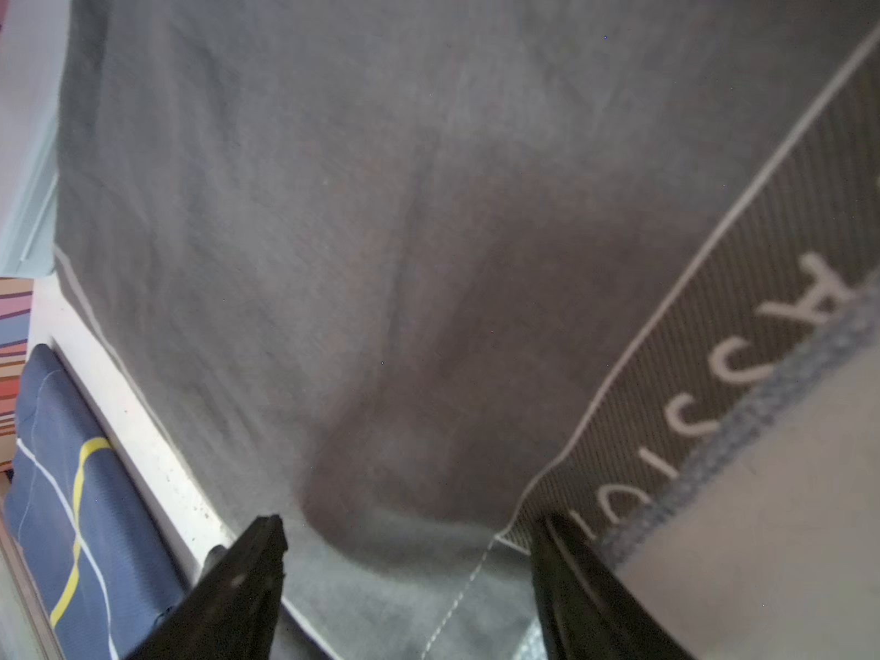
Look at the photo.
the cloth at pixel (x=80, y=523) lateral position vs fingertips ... 0.22 m left
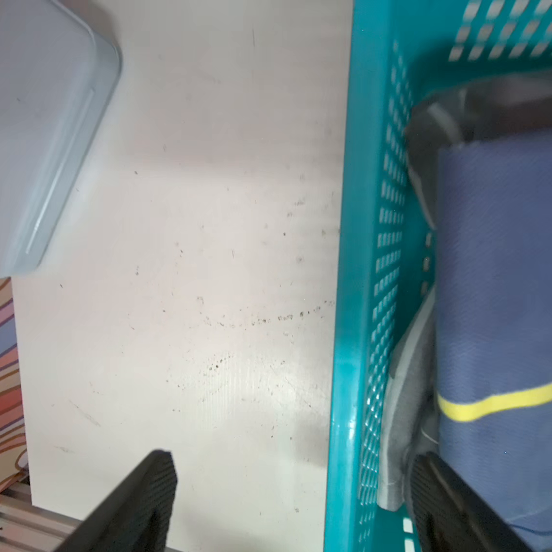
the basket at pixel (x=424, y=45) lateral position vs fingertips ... 0.07 m right
